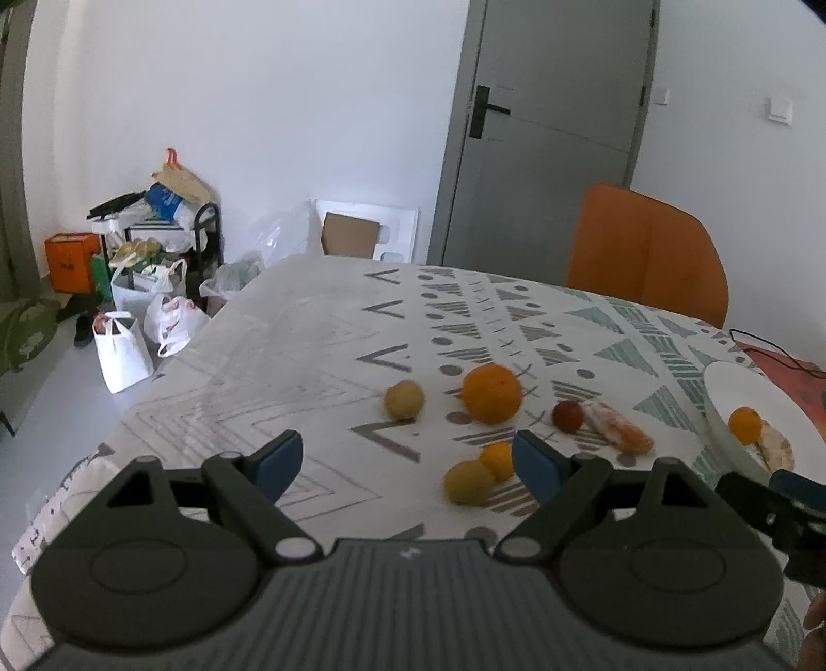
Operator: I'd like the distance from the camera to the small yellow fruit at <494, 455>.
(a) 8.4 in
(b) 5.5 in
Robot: (a) 8.4 in
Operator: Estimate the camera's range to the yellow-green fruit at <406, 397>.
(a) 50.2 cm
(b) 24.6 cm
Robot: (b) 24.6 cm
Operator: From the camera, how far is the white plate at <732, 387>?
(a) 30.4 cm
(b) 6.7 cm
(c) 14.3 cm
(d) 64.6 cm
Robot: (a) 30.4 cm
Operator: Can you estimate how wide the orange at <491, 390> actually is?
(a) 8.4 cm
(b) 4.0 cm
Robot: (b) 4.0 cm
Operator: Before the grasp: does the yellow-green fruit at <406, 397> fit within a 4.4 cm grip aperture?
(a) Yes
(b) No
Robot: (a) Yes
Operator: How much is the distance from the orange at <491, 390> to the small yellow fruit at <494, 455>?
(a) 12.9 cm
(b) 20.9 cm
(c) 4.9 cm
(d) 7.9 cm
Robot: (c) 4.9 cm
